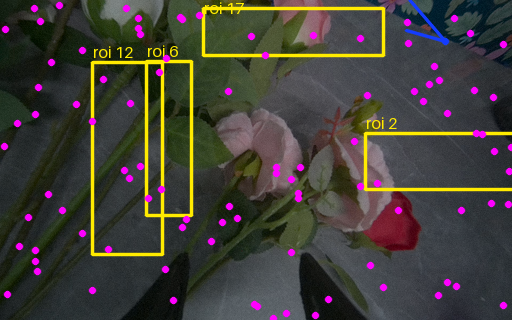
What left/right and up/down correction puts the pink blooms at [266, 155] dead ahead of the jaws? Go 1.6 centimetres right and 3.3 centimetres up.
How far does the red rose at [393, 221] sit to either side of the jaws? Maybe 12.5 centimetres right.
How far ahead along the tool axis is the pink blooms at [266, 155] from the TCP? Estimated 5.9 centimetres.
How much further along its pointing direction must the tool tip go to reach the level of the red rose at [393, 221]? 4.9 centimetres along the approach axis.
